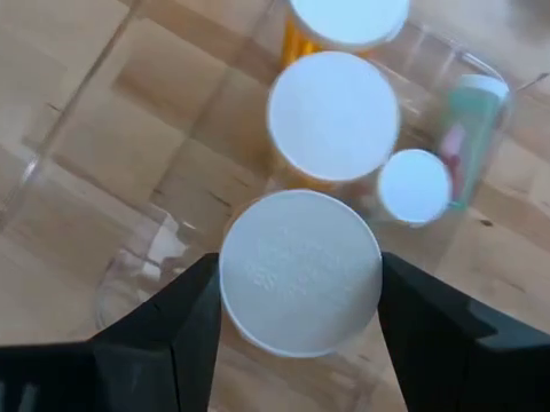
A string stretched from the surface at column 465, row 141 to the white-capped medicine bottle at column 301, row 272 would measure 14.8 centimeters.
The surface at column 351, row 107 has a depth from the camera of 12.2 centimeters.
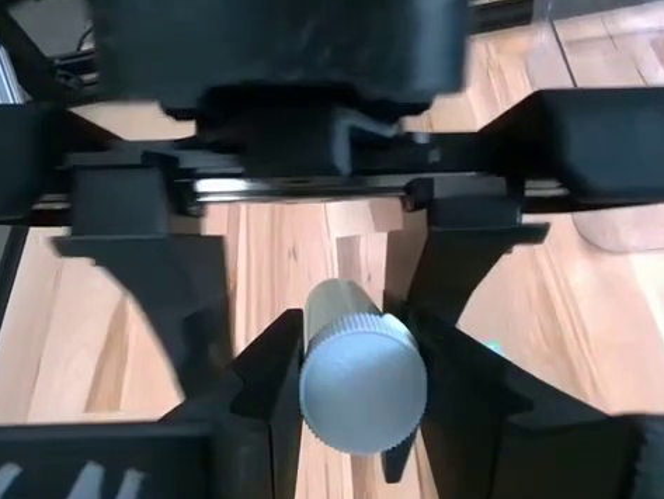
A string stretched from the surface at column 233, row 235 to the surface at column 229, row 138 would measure 31.3 centimeters.
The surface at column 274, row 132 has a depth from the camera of 10.2 centimeters.
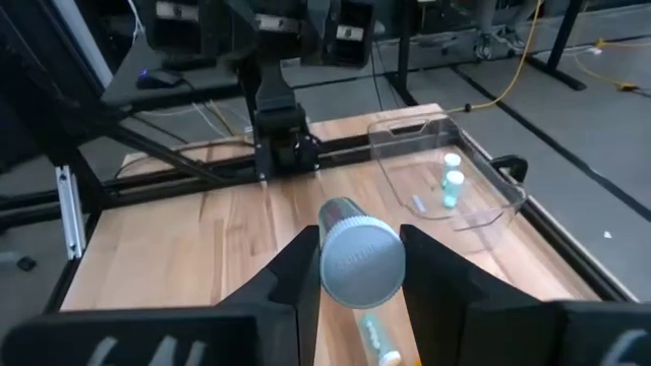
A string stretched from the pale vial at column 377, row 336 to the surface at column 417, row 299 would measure 35.9 centimeters.
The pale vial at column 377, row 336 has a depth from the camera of 40.8 centimeters.
